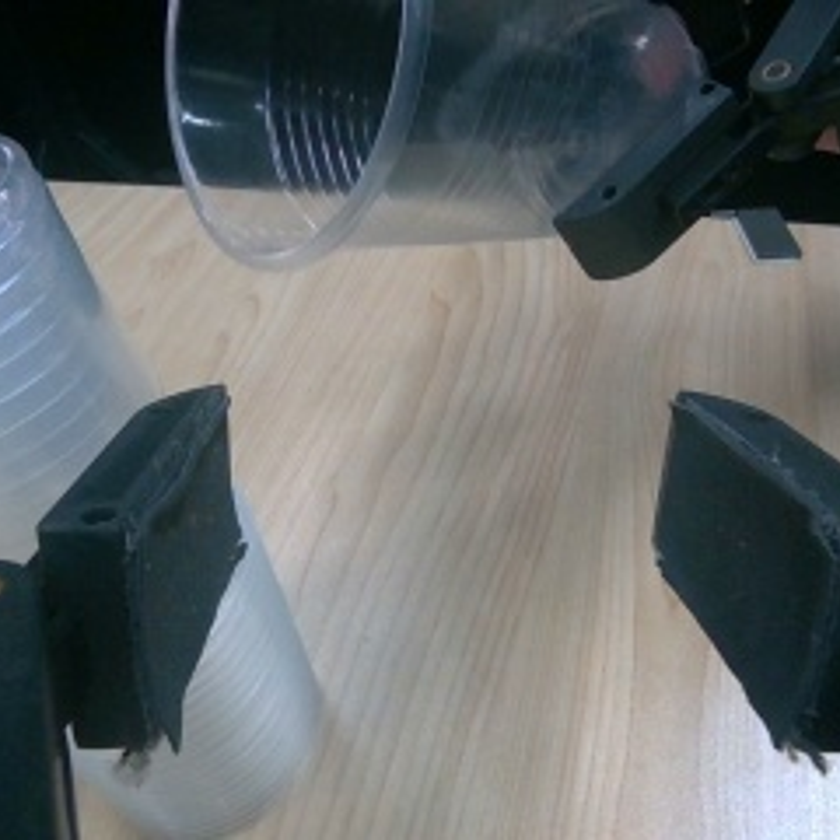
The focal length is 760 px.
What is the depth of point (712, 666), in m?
0.234
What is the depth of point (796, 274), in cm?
36.4
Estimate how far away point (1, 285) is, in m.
0.111
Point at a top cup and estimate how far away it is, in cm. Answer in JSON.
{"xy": [390, 120], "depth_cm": 9.9}
